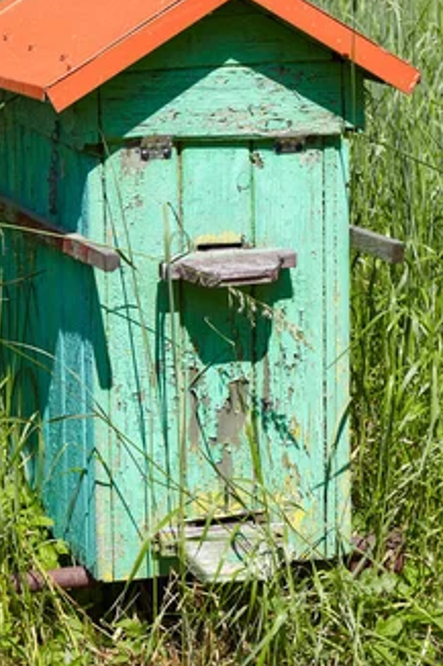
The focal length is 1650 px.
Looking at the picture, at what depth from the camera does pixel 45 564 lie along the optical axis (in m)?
3.39

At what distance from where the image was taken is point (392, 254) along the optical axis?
130 inches

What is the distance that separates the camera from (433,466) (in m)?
3.60

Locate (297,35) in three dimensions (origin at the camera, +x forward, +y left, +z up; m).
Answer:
(3.25, -0.15, 0.59)

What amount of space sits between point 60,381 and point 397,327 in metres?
0.81

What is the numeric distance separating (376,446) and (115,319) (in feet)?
2.83

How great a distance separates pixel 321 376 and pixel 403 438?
15.6 inches

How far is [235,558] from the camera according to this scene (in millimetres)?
3300

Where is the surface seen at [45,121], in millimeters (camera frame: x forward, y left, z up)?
(3418, 365, 439)

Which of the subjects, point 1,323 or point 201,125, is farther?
point 1,323

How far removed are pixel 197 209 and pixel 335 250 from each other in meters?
0.31

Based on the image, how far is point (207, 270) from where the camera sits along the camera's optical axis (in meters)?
3.09

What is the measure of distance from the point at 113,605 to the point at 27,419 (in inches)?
19.3

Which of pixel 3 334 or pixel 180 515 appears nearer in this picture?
pixel 180 515

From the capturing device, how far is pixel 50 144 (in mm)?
3407

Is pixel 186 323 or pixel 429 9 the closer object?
pixel 186 323

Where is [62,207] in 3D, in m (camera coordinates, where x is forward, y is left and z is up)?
(3.35, 0.32, 0.26)

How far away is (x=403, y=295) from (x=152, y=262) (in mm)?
857

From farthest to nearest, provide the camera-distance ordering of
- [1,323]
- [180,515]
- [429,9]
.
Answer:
[429,9] → [1,323] → [180,515]

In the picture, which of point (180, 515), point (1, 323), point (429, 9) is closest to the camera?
point (180, 515)

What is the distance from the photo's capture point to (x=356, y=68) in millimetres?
3340

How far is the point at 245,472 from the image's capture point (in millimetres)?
3353

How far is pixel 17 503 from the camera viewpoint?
132 inches
